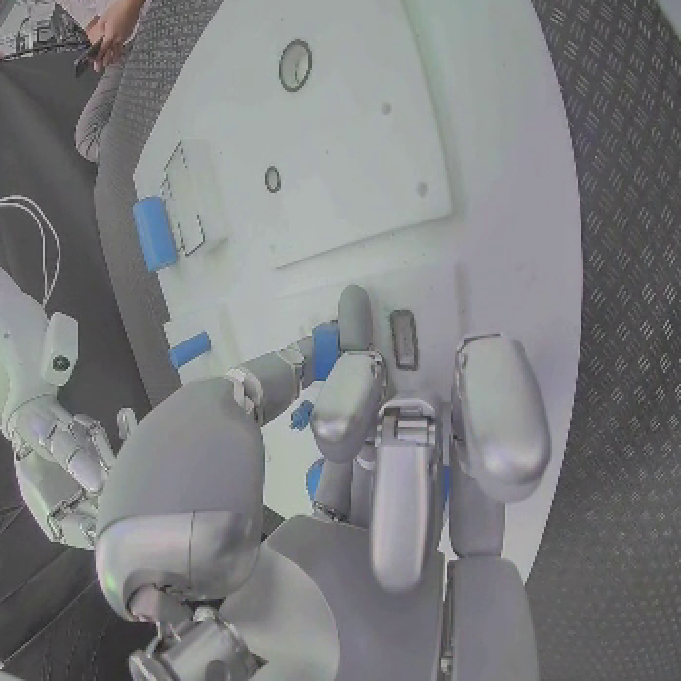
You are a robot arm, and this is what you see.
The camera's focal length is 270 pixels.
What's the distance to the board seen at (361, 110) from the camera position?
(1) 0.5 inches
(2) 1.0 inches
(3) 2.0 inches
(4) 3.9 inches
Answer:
(4)
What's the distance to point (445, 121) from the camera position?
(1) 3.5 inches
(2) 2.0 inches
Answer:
(1)
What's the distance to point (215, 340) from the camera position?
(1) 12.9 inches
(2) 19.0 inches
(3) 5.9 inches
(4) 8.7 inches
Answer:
(4)
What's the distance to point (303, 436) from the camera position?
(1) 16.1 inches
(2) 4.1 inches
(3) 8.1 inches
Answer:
(3)
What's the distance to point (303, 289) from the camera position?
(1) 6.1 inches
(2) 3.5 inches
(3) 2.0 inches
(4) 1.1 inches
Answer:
(1)
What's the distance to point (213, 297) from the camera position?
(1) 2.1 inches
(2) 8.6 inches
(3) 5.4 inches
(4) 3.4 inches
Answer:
(2)
